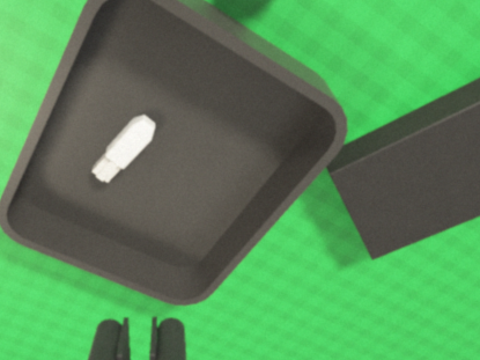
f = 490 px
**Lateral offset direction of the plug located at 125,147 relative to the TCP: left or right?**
Left.

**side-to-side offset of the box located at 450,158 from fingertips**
16.9 centimeters to the right.

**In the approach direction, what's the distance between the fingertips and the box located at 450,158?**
14.7 centimeters.

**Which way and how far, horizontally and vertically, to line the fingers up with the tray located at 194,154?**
2.4 centimeters to the right / 3.1 centimeters up.

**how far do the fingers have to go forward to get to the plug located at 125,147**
15.5 centimeters.

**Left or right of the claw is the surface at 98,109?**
Left.

